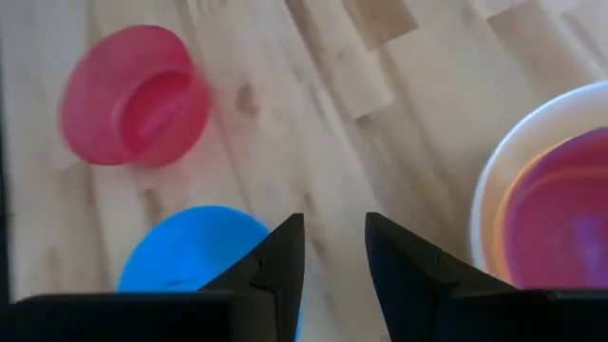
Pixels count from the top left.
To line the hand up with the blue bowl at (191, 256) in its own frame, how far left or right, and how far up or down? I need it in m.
left: 0.098 m and down: 0.081 m
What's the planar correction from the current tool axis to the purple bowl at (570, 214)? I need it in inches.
right: 5.6 in and down: 1.2 in
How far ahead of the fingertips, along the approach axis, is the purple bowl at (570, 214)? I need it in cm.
about 6.4 cm
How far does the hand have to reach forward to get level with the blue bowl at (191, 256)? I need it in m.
about 0.094 m
